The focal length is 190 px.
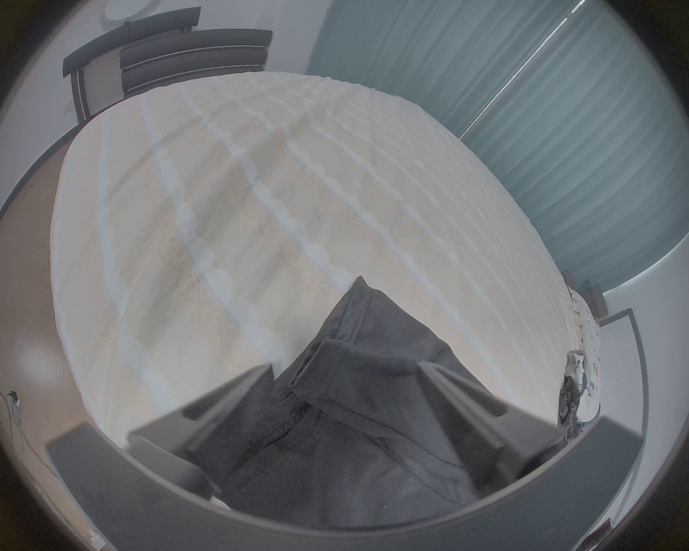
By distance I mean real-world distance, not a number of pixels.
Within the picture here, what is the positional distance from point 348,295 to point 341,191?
125mm

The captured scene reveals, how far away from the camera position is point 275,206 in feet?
0.536

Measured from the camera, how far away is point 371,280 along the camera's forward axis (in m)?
0.169

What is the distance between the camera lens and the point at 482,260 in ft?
0.898

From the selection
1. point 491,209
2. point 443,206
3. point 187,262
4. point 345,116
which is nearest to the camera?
point 187,262

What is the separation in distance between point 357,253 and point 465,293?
15.8 centimetres

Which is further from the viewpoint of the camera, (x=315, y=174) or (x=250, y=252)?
(x=315, y=174)

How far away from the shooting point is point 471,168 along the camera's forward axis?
54.7 cm

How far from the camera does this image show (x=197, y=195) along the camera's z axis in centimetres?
12.3

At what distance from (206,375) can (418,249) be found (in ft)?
0.768

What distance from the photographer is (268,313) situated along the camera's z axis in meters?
0.125

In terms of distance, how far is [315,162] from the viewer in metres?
0.211

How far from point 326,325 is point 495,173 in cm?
157.9

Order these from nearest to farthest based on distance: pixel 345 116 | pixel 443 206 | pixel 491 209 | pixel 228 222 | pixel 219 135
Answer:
pixel 228 222 < pixel 219 135 < pixel 443 206 < pixel 345 116 < pixel 491 209

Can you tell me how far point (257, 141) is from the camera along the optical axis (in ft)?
0.552

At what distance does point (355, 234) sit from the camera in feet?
0.607

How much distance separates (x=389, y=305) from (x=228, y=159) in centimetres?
22.4

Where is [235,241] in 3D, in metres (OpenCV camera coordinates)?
(-0.087, -0.027, 0.135)

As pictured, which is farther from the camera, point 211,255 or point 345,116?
point 345,116

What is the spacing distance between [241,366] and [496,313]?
32.5 centimetres

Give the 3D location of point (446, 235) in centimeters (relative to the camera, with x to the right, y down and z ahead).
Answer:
(15.4, -6.0, 25.4)

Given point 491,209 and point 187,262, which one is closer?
point 187,262

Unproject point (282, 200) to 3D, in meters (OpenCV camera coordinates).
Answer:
(-0.060, -0.073, 0.169)
